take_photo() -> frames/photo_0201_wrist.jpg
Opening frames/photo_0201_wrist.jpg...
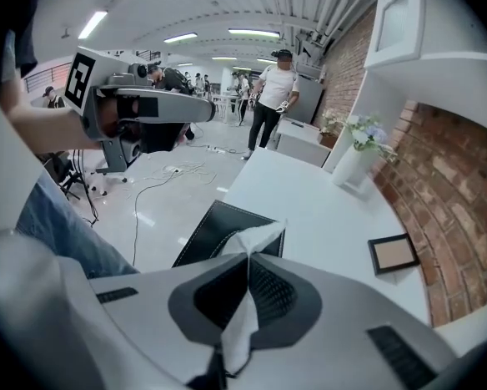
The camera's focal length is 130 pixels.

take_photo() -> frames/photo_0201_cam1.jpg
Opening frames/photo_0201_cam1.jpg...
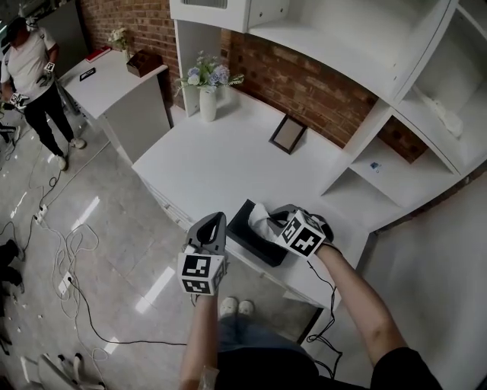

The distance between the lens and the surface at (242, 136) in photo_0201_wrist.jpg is 2.8 metres.
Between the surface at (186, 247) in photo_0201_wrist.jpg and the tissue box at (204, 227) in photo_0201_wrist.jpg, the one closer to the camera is the surface at (186, 247) in photo_0201_wrist.jpg.
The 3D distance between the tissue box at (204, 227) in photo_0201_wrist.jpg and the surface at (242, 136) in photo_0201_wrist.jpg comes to 3.0 metres.
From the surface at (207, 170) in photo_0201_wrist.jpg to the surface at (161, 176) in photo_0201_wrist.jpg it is 0.6 metres.
